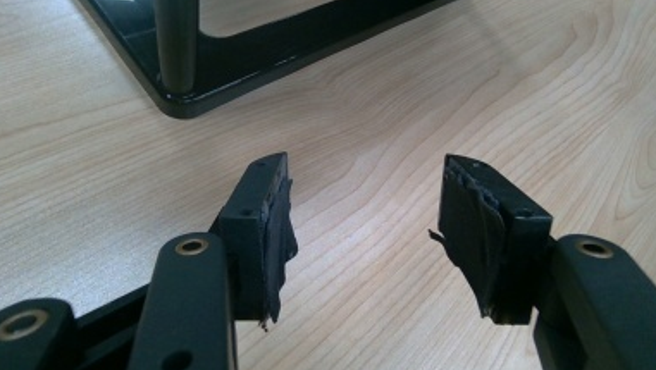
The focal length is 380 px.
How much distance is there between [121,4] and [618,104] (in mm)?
374

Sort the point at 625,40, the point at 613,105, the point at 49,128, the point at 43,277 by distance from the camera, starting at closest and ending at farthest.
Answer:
1. the point at 43,277
2. the point at 49,128
3. the point at 613,105
4. the point at 625,40

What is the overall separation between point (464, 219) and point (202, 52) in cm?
15.7

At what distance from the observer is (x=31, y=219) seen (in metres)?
0.14

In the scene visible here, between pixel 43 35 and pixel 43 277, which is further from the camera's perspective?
pixel 43 35

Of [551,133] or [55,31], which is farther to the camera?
[551,133]

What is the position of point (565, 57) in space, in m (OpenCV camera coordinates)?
(0.204, -0.110, 0.317)

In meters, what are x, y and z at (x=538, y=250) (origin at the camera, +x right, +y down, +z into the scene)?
(0.042, 0.013, 0.074)

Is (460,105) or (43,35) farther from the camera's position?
(460,105)

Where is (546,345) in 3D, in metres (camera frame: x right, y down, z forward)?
(0.042, 0.031, 0.071)

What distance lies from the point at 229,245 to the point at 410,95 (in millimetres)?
191

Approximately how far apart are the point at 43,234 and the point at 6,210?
17 millimetres

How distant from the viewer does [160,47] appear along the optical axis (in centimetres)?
15.2

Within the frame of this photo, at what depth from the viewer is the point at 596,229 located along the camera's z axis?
239 mm

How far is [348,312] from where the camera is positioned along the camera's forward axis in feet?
0.55

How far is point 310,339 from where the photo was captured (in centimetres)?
15.8

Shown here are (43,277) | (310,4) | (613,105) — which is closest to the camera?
(43,277)

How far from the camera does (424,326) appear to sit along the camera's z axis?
6.92 inches

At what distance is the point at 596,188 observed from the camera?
0.26 m

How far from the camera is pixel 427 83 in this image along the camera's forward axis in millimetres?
249

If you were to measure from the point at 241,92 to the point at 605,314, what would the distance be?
0.589ft

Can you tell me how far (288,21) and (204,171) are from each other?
106mm

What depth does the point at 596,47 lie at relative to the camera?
34.1cm
